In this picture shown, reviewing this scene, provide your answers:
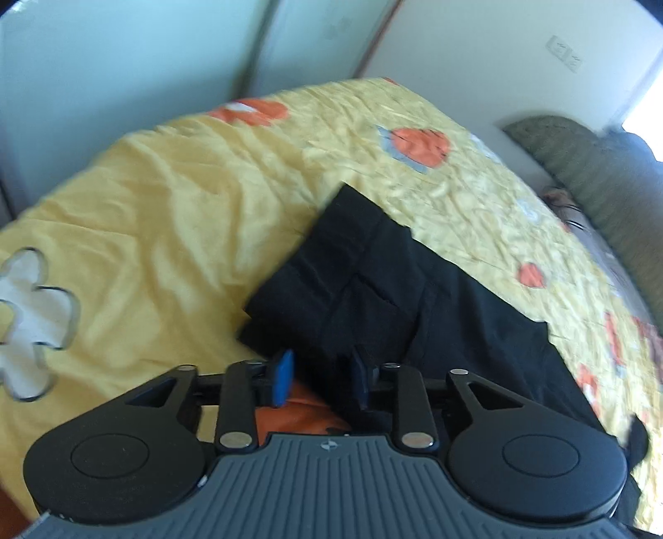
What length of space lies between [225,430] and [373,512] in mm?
38

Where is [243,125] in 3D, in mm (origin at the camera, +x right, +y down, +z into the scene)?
(-83, -150, 271)

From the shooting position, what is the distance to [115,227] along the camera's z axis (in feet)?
0.550

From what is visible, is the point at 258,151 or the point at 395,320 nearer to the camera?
the point at 395,320

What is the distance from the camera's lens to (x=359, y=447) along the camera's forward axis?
5.9 cm

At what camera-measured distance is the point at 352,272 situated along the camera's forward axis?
214 millimetres

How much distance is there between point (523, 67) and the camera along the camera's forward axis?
36.42 inches

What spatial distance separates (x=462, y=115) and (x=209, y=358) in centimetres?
151.9

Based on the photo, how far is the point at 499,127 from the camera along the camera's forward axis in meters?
1.162

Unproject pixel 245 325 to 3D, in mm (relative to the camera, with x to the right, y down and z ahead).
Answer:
(-48, 28, 175)

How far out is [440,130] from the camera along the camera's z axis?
0.541 meters

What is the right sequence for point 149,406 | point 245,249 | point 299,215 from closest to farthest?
point 149,406
point 245,249
point 299,215

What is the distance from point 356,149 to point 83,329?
0.326 meters

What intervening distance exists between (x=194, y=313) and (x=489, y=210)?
0.438 metres

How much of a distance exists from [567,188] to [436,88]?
796 millimetres

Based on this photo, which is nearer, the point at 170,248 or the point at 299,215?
the point at 170,248

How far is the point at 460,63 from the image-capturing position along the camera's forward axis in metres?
1.073

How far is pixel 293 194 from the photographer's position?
0.255 metres

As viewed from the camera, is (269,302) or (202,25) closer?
(269,302)

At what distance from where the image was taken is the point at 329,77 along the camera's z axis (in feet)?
3.718

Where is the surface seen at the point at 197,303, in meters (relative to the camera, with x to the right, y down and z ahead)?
(-0.076, 0.015, 0.169)

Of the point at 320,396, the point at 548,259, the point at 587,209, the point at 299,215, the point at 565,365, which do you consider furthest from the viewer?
the point at 587,209

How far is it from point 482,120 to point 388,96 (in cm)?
97.7
